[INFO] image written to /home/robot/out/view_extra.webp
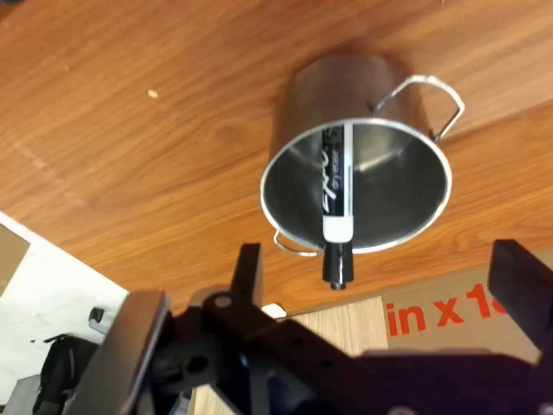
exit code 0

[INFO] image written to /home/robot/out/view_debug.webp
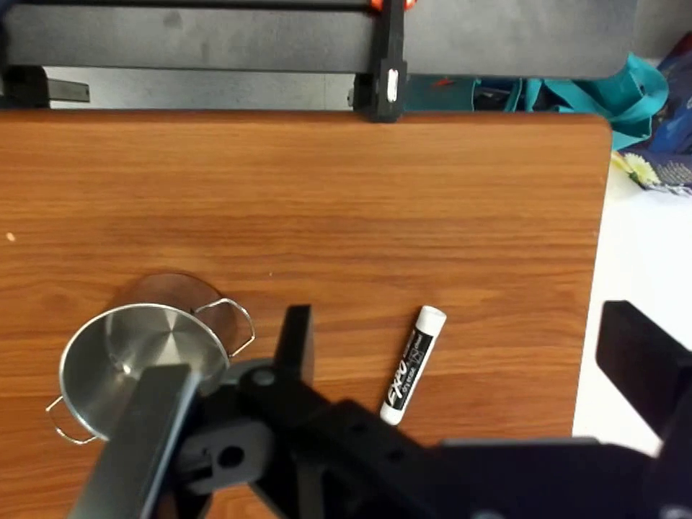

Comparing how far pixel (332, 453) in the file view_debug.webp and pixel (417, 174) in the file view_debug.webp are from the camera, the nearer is pixel (332, 453) in the file view_debug.webp.
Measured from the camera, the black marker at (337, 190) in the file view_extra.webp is 221 mm away.
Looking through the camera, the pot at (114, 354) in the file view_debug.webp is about 373 mm away.
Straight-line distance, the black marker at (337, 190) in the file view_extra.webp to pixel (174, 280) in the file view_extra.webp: 256 mm.
